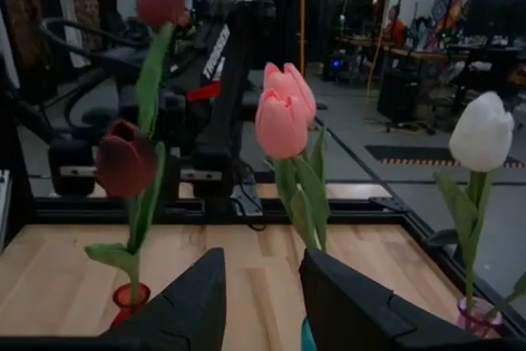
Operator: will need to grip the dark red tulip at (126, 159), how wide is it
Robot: approx. 31 millimetres
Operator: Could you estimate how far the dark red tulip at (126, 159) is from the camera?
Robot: approx. 181 millimetres
